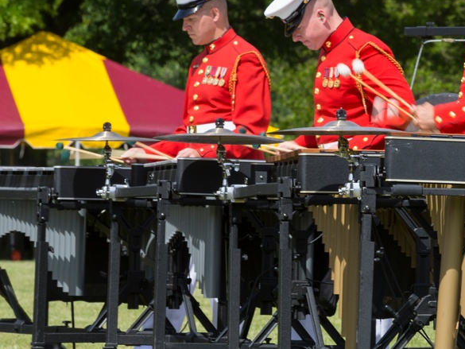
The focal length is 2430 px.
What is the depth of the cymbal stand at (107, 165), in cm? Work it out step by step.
Edges: (110, 124), (105, 198)
True size: about 42.1 cm
Size in pixels = sqrt((110 - 105)^2 + (198 - 124)^2) = 74 px
Depth = focal length * true size / size in pixels = 2430 * 42.1 / 74 = 1382.5 cm
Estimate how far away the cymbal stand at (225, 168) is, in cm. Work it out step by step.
Edges: (223, 144), (223, 201)
True size: about 28.6 cm
Size in pixels = 201 - 144 = 57 px
Depth = focal length * true size / size in pixels = 2430 * 28.6 / 57 = 1219.3 cm
